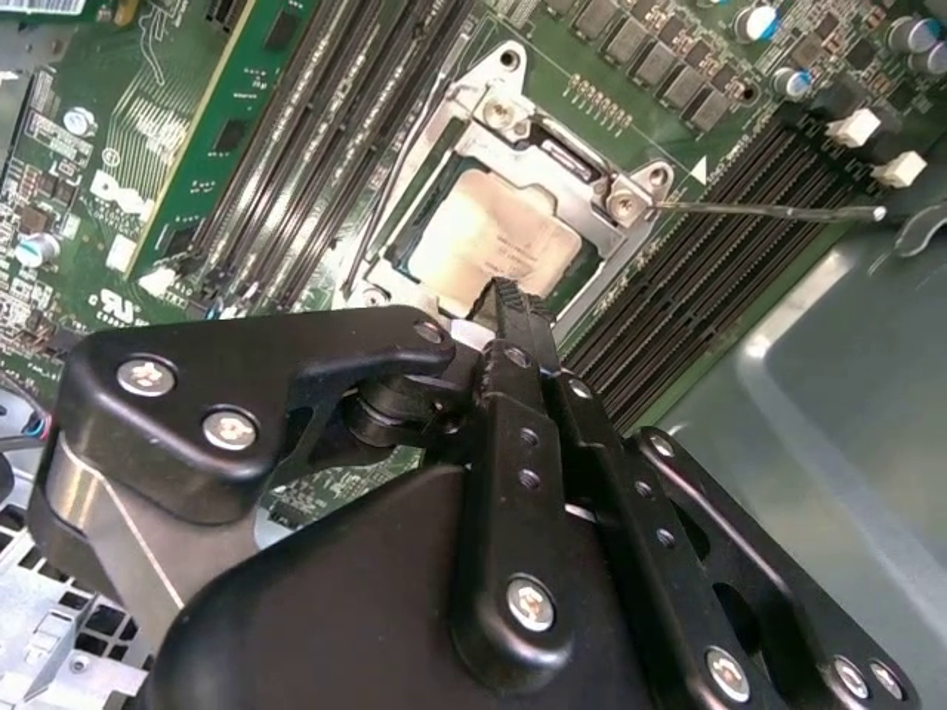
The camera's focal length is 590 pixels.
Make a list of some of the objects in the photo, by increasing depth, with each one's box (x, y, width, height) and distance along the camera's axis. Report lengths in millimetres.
silver capacitor: [732, 4, 46, 40], 151 mm
white connector: [826, 108, 54, 40], 154 mm
silver capacitor: [888, 16, 52, 39], 155 mm
black memory slot: [243, 0, 186, 288], 157 mm
black memory slot: [277, 0, 198, 309], 158 mm
silver capacitor: [772, 68, 40, 33], 158 mm
white connector: [872, 151, 56, 38], 159 mm
silver capacitor: [62, 106, 36, 32], 166 mm
black memory slot: [192, 0, 172, 259], 168 mm
white connector: [138, 266, 40, 33], 169 mm
metal CPU socket: [407, 169, 175, 148], 176 mm
silver capacitor: [13, 232, 48, 37], 177 mm
black memory slot: [567, 118, 300, 311], 190 mm
green motherboard: [0, 0, 947, 426], 198 mm

